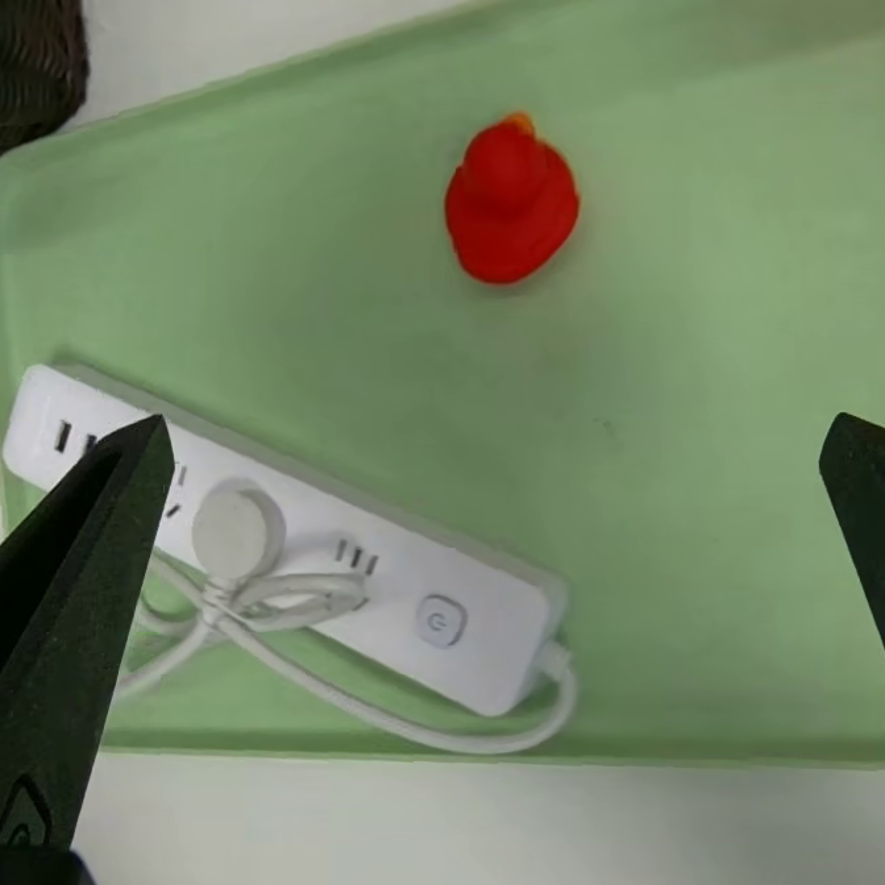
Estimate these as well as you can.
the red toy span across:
5cm
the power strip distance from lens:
29cm
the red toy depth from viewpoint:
27cm
